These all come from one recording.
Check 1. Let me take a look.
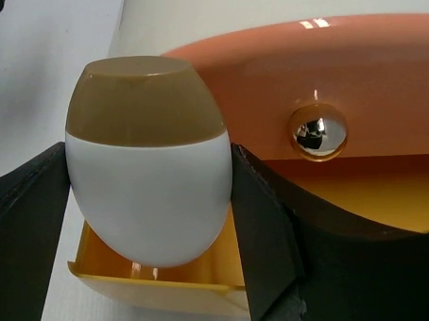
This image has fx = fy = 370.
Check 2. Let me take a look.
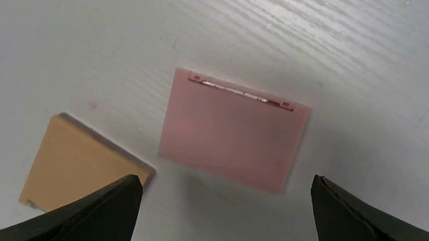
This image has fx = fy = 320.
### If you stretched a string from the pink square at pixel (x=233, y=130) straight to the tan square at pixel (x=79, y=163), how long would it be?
9.7cm

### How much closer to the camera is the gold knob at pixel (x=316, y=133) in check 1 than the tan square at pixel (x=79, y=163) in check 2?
5.2cm

